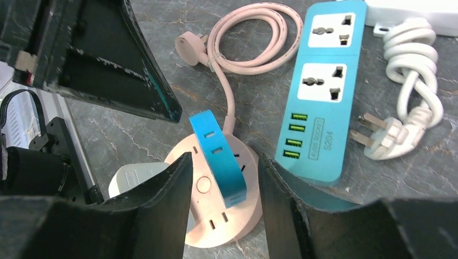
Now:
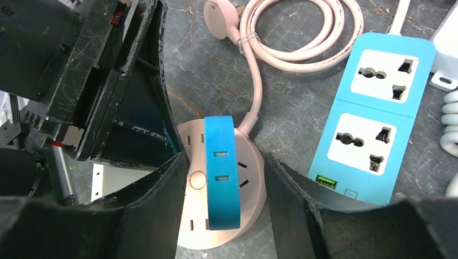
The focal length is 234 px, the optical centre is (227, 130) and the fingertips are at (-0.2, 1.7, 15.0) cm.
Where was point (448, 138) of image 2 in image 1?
[389, 67]
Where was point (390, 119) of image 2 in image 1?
[341, 60]
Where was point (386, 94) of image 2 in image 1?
[335, 43]
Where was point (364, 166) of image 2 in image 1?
[326, 98]
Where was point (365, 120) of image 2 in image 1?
[323, 64]
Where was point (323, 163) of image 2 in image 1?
[294, 104]
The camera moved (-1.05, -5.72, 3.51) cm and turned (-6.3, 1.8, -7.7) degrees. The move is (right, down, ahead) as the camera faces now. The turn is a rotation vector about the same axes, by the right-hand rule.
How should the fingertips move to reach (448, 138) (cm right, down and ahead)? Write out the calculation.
Match in image 1: (389, 67)
Lens distortion: small
With the camera's turn undone = (389, 67) rotated by (6.3, -1.8, 7.7) degrees = (392, 63)
Shift in y = 63 − 138 = -75 px
Pixels from centre = 63 − 130 = -67 px
Depth = (focal length × move down − pixels from centre × move ahead) / shift = (234 × (-5.72) − (-67) × 3.51) / (-75) = (-1338.48 − (-235.17)) / (-75) = -1103.31 / (-75) = 14.7 cm
Right of the camera ≈ 14.0 cm
Down from the camera ≈ 0.6 cm
From the fingertips = (right, down, depth) − fingertips = (14.0, 0.6, 14.7) − (-0.2, 1.7, 15.0) = (14.2, -1.1, -0.3) cm
Would the fingertips close on that exact spot? no
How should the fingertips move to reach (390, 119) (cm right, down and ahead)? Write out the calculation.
Match in image 1: (341, 60)
Lens distortion: small
With the camera's turn undone = (341, 60) rotated by (6.3, -1.8, 7.7) degrees = (346, 48)
Shift in y = 48 − 119 = -71 px
Pixels from centre = 48 − 130 = -82 px
Depth = (focal length × move down − pixels from centre × move ahead) / shift = (234 × (-5.72) − (-82) × 3.51) / (-71) = (-1338.48 − (-287.82)) / (-71) = -1050.66 / (-71) = 14.8 cm
Right of the camera = (x − centre x) × depth / focal length = (390 − 227) × 14.8 / 234 = 10.3 cm
Down from the camera = (y − centre y) × depth / focal length = (119 − 130) × 14.8 / 234 = -0.7 cm
From the fingertips = (right, down, depth) − fingertips = (10.3, -0.7, 14.8) − (-0.2, 1.7, 15.0) = (10.5, -2.4, -0.2) cm
Would the fingertips close on that exact spot? no
